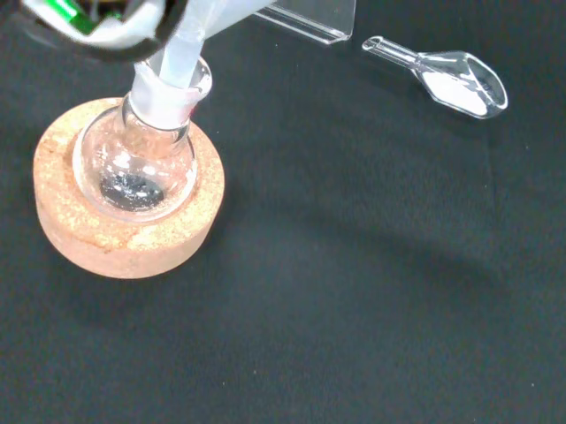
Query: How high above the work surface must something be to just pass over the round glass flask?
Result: 3.7 inches
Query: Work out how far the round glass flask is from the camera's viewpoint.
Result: 8.5 inches
